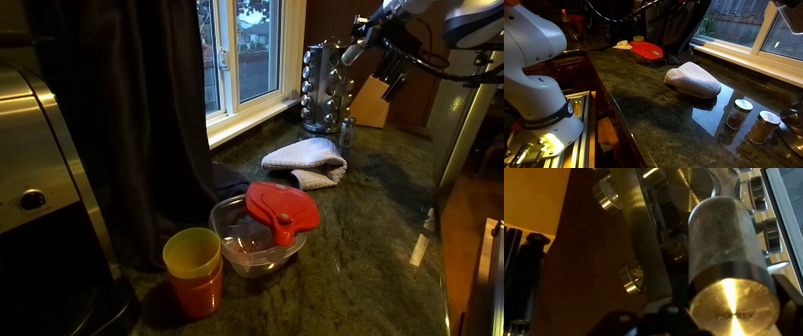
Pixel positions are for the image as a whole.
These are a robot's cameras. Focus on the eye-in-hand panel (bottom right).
<question>Next: depth of the surface at 522,226 minus depth of the surface at 729,256. Use m. Number only.</question>
<answer>0.245</answer>
<question>Which one is more distant from the lens: the surface at 514,332 or the surface at 597,286?</question>
<answer>surface at 597,286</answer>
<question>I need to know which is nearer the camera, the surface at 721,315 or the surface at 662,216.</question>
<answer>surface at 721,315</answer>
<question>what is distance between the surface at 662,216 and the surface at 505,170
Use m. Number only.</question>
<answer>0.209</answer>
<question>Say the depth of the surface at 505,170. Use m. Number only.</question>
<answer>0.405</answer>
